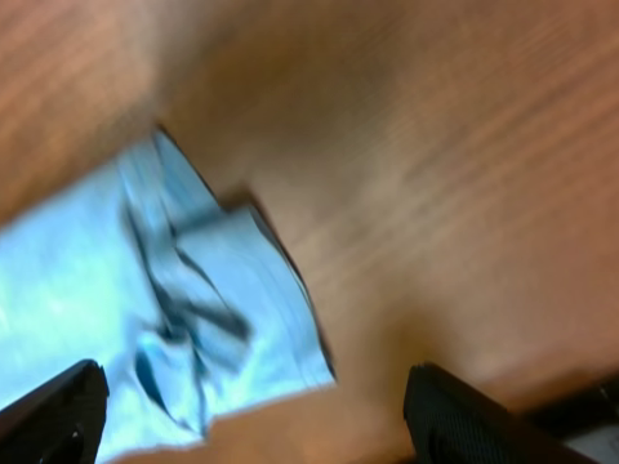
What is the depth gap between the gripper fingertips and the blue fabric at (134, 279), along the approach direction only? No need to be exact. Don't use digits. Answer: eleven centimetres
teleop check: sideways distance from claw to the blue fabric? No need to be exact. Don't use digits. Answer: left six centimetres
